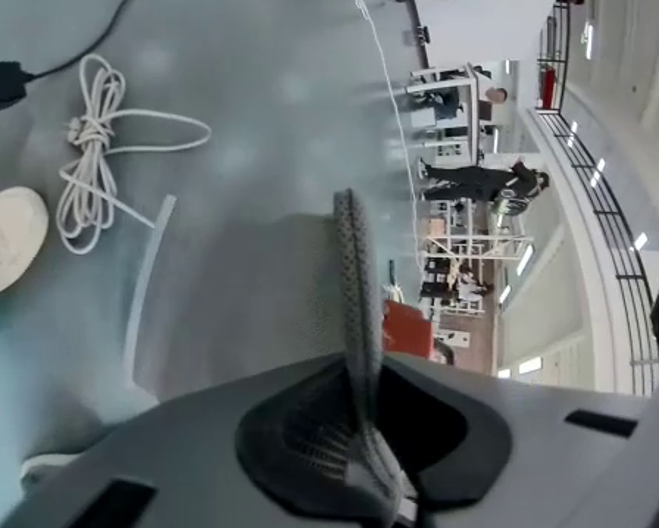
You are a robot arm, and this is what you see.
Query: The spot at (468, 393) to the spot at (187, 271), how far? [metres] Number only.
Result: 0.37
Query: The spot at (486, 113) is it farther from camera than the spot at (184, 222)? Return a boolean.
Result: True
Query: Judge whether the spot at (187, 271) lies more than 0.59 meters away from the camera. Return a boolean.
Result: False
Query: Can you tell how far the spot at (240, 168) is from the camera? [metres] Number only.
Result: 0.41
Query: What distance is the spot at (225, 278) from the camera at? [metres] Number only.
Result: 0.36
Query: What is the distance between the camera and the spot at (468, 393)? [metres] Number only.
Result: 0.06
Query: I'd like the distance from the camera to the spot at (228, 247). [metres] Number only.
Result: 0.38
